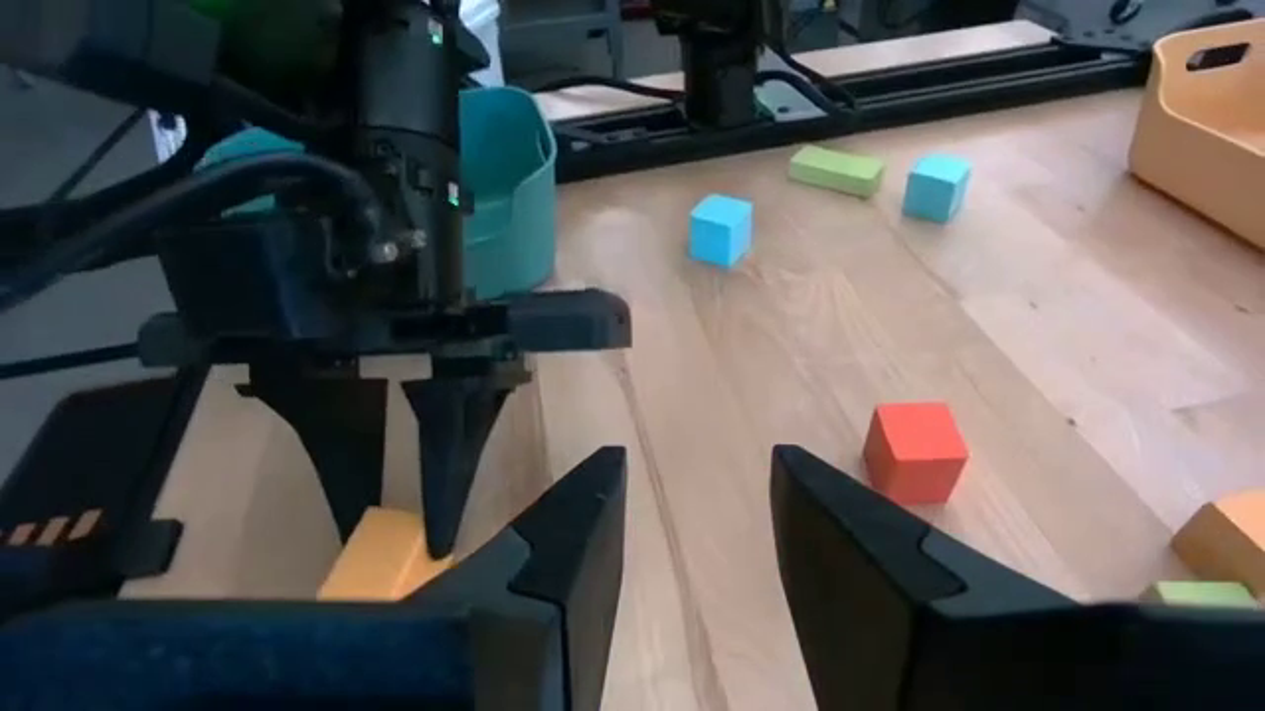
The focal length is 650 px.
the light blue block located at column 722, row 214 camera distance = 38 cm
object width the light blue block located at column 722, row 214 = 4 cm
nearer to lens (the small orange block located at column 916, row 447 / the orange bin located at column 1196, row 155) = The small orange block
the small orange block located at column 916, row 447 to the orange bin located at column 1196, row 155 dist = 30 cm
